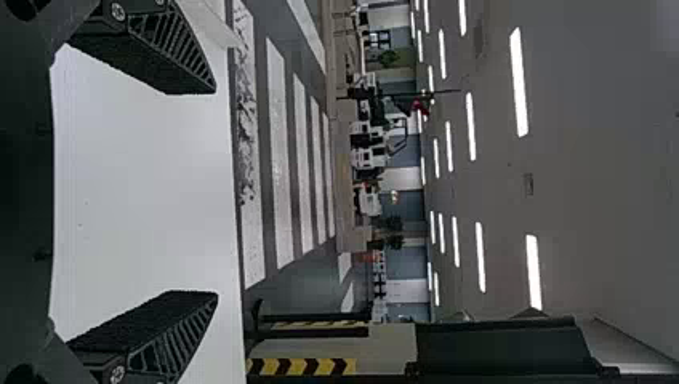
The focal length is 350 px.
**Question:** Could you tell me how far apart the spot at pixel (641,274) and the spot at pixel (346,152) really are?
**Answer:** 6.11 m

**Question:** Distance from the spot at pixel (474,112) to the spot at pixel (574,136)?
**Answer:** 3.31 m

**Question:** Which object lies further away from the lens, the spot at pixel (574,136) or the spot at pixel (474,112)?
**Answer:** the spot at pixel (474,112)

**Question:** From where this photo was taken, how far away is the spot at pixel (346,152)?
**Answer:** 7.91 m

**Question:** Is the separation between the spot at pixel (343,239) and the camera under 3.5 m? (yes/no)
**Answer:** no

